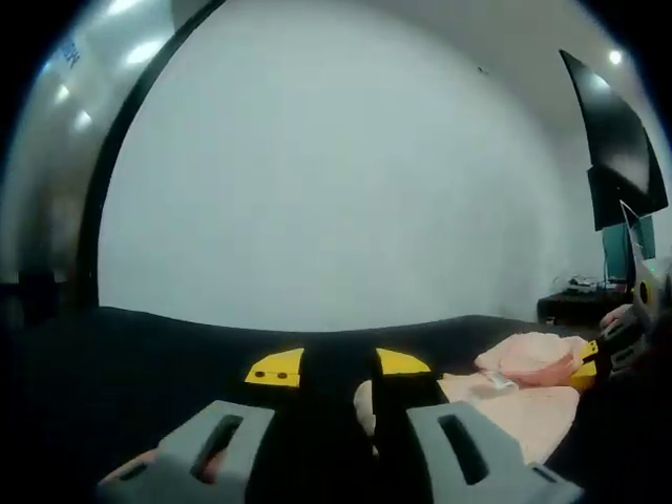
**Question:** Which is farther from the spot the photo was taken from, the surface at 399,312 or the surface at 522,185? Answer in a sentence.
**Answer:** From the camera's viewpoint, the farther of the surface at 399,312 and the surface at 522,185 is the surface at 522,185.

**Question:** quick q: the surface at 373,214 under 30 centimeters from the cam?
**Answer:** No.

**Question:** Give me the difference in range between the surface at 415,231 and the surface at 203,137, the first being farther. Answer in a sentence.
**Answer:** Measured from the camera, the surface at 415,231 sits behind the surface at 203,137 by 18.3 centimeters.

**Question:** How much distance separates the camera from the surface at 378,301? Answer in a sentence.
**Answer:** The surface at 378,301 sits 57.4 centimeters from the camera.

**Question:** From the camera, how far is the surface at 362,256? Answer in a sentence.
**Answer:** In this image, the depth of the surface at 362,256 is roughly 56.4 centimeters.

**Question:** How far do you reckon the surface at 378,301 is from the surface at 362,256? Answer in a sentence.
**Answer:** The estimated distance from the surface at 362,256 to the surface at 378,301 is 12.8 centimeters.

